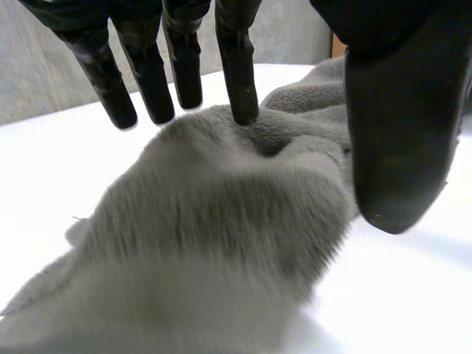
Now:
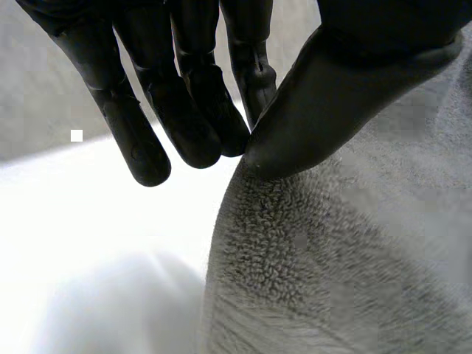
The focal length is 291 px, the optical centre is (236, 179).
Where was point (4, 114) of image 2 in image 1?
out of view
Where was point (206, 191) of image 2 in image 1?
[130, 157]
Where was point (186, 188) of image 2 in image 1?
[110, 156]
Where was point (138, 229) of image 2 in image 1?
[56, 192]
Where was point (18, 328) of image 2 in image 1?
out of view
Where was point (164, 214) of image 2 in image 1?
[85, 178]
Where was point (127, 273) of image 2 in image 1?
[41, 227]
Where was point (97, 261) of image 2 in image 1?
[9, 220]
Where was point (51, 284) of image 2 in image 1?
out of view
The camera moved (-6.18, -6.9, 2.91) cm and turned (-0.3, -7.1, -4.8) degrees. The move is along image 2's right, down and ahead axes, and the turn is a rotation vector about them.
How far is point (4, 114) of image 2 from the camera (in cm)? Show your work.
Match in image 1: out of view, so can't triangulate
Depth ≈ 50.9 cm
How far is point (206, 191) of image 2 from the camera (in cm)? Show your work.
Match in image 1: (130, 157)
Lens distortion: small
With the camera's turn undone = (130, 157) rotated by (0.3, 7.1, 4.8) degrees = (171, 149)
Disparity in y = 149 - 191 = -42 px
Pixels from centre = 149 - 179 = -30 px
Depth = (focal length · move down - pixels from centre · move ahead) / disparity = (291 · (-6.9) - (-30) · 2.91) / (-42) = (-2007.9 - (-87.3)) / (-42) = -1920.6 / (-42) = 45.7 cm
